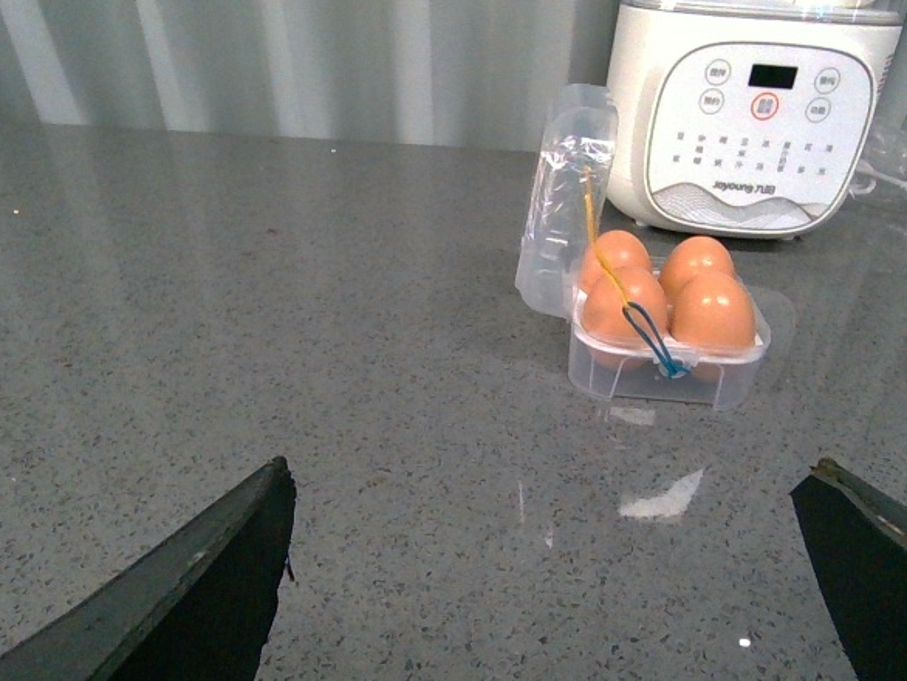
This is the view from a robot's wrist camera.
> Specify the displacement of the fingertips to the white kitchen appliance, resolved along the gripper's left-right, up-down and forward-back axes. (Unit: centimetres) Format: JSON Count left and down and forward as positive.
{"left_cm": -16.9, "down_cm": -2.1, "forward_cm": 38.5}
